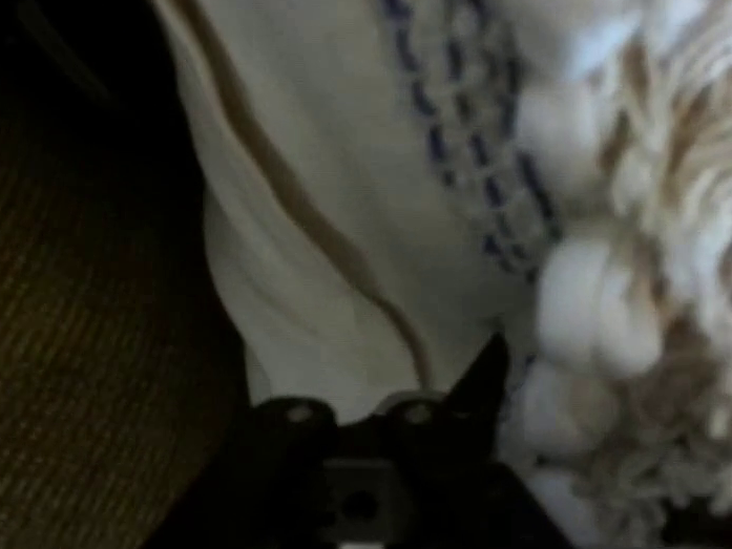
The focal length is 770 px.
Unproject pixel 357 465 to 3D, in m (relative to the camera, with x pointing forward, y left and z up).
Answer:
(0.117, 0.001, -0.029)

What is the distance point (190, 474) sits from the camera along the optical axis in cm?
22.2

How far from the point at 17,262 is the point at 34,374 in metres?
0.028

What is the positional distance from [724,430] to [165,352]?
0.162 m

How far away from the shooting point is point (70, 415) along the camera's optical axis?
0.194 metres

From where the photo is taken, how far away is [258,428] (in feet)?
0.390

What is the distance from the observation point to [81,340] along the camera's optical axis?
0.663ft

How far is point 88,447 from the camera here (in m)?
0.195

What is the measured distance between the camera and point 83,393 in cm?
19.8

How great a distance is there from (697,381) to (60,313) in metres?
0.155

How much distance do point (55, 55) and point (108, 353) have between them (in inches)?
3.58

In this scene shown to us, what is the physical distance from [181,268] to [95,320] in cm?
4.1

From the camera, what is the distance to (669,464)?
0.109 meters

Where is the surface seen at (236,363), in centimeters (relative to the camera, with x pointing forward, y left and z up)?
(25.2, 4.2, -2.9)

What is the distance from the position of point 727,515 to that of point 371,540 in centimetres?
5.2

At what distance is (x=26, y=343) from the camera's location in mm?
189

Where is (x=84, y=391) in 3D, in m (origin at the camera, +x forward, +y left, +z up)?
(0.198, 0.071, -0.029)

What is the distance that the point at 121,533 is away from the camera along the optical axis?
0.198m
